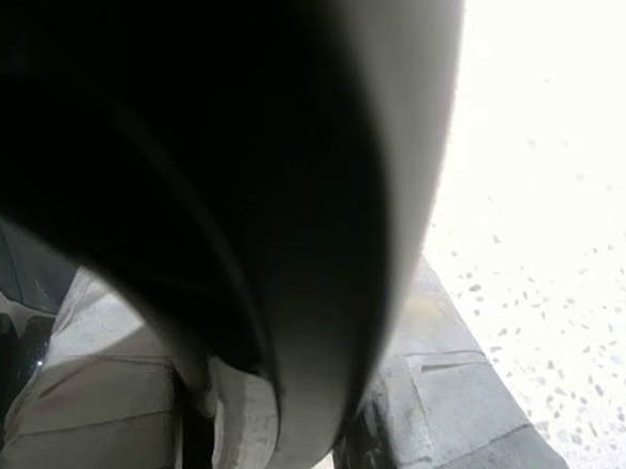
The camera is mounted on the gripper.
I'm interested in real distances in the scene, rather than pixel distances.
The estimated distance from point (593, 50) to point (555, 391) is 15 cm.
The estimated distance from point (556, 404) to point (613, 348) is 3 cm.
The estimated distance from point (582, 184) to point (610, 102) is 4 cm.
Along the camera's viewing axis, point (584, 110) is 30 cm out.
